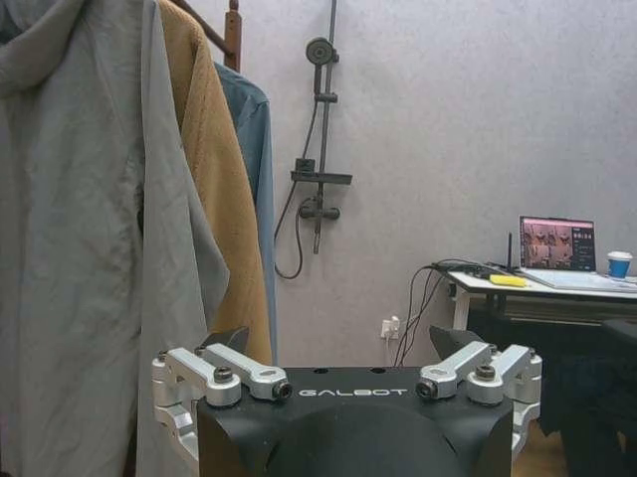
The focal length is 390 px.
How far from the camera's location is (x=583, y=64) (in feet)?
5.91

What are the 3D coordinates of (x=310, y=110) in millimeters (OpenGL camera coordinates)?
(-50, 633, -1854)

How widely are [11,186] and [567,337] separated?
1.73 meters

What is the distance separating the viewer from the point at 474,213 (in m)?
1.89

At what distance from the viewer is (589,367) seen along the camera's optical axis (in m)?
1.23

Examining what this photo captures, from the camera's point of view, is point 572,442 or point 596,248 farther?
point 596,248

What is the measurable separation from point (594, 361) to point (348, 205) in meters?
1.14

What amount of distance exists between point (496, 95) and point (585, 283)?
0.93 meters

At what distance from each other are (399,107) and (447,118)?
232mm

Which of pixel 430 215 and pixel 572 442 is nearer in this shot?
pixel 572 442

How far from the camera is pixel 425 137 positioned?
1857 mm

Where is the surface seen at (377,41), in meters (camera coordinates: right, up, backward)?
(0.265, 0.945, -1.811)

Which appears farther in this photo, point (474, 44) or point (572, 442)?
point (474, 44)

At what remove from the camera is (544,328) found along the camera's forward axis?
154.7cm

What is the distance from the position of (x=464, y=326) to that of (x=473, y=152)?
82.0 centimetres

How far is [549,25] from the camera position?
1.78 meters

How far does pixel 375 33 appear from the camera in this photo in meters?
1.81

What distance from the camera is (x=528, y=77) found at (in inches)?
71.40

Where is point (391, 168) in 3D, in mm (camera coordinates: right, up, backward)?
(340, 363, -1877)

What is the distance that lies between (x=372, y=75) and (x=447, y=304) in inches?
45.54

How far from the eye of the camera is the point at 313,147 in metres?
1.87
